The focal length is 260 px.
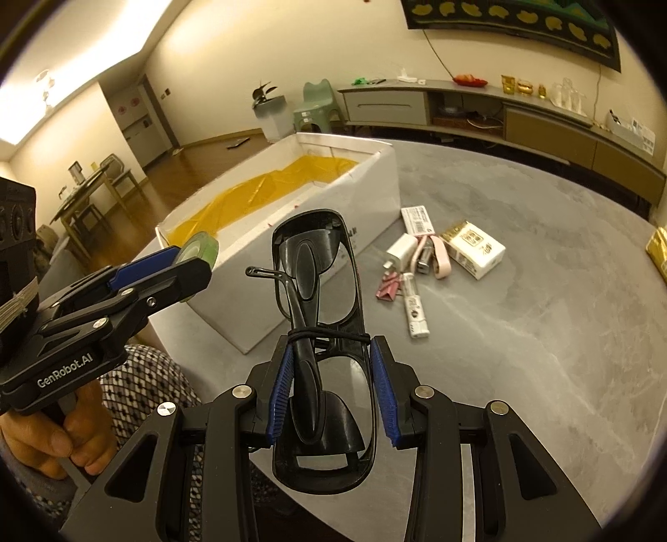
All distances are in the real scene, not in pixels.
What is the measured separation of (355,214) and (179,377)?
0.293 meters

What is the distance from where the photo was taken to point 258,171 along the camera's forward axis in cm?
41.5

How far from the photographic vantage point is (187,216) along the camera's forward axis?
0.361 m

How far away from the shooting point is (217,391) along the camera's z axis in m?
0.266

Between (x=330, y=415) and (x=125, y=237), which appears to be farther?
(x=125, y=237)

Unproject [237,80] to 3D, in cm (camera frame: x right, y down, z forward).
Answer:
(-106.3, -224.8, 220.1)

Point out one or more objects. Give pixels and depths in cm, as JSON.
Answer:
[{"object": "grey table", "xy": [542, 313], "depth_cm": 22.1}]

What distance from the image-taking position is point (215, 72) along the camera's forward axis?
87.79 inches

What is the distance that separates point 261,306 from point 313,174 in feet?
1.019

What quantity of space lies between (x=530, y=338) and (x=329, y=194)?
269 mm

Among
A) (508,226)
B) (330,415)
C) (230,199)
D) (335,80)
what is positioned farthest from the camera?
(335,80)

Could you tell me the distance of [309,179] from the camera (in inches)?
19.35

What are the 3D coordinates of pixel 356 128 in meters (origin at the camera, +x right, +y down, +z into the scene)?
(0.200, -1.116, 1.727)

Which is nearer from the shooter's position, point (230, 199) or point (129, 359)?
point (129, 359)

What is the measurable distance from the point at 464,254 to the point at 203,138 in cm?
455.7

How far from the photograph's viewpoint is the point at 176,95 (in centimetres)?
296.2

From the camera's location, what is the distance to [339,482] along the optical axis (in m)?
0.082

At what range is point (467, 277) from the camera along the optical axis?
0.931ft
